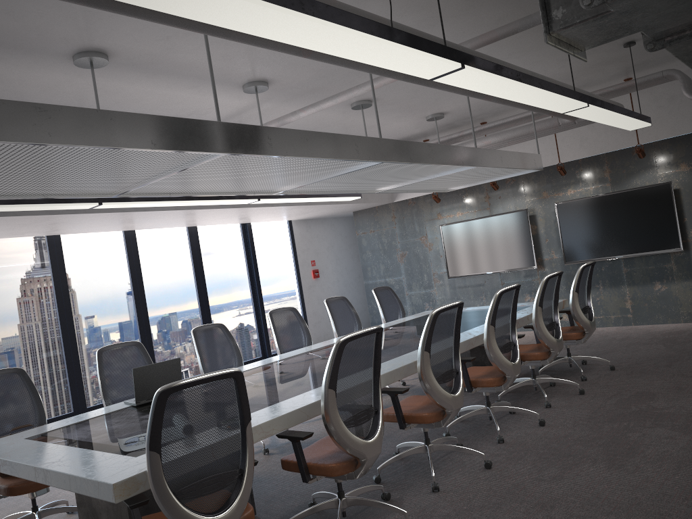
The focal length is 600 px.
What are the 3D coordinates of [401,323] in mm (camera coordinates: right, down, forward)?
(653, 748, 7024)

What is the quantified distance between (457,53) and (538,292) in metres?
2.86

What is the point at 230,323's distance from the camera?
34.1 ft

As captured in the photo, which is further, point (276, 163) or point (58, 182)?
point (276, 163)

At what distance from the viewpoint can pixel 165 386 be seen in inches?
96.4

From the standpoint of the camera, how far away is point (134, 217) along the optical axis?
7622 mm

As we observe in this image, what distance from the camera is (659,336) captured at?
25.0ft

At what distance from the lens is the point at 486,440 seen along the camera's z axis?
466cm

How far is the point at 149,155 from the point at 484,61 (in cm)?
197

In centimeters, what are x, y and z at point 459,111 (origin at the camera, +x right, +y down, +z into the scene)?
(156, -202, 820)

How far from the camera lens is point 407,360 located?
14.6ft

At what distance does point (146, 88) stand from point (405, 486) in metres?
3.96

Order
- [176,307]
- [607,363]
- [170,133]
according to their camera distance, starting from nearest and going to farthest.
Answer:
[170,133] → [607,363] → [176,307]

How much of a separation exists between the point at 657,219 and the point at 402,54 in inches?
267

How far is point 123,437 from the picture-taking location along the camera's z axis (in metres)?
3.44

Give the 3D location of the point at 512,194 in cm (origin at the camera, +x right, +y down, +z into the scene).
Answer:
(269, -105, 966)

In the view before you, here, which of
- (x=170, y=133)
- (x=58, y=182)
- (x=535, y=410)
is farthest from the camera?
(x=535, y=410)

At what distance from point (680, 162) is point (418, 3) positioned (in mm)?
5449

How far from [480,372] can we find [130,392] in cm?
296

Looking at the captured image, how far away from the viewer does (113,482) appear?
2602 millimetres

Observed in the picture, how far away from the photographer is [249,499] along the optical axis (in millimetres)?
2970

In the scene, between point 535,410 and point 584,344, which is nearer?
point 535,410
